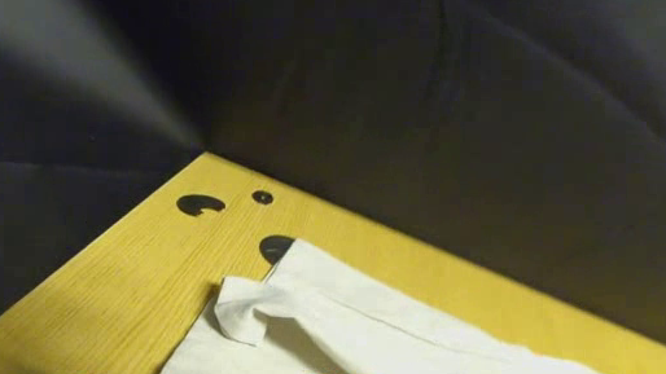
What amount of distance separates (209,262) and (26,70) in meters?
0.302

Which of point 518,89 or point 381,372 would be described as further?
point 518,89

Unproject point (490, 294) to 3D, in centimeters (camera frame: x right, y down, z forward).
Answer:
(18.9, 13.4, 44.4)

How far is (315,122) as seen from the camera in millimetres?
409

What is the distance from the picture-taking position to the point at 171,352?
8.19 inches

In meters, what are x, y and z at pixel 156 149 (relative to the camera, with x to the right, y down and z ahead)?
(-0.205, -0.052, 0.452)

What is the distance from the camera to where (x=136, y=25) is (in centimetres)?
34.4

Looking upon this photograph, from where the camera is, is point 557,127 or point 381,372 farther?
point 557,127

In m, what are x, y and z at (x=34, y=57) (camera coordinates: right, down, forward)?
(-0.294, -0.160, 0.325)

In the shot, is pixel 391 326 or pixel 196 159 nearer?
pixel 391 326

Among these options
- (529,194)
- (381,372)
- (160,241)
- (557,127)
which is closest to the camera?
(381,372)

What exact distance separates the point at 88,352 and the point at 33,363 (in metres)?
0.033

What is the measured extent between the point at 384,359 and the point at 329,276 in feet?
0.318

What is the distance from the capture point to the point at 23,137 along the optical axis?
0.367 meters

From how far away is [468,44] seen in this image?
319mm

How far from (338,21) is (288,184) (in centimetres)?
23.0

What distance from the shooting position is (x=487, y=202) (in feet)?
1.390

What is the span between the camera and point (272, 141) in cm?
43.8

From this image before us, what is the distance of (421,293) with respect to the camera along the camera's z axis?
0.391 meters

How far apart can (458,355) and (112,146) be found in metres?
0.435

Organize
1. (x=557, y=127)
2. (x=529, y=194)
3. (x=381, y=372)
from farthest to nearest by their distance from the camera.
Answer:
1. (x=529, y=194)
2. (x=557, y=127)
3. (x=381, y=372)

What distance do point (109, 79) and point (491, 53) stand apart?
376mm

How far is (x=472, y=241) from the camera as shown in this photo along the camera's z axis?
0.465 m
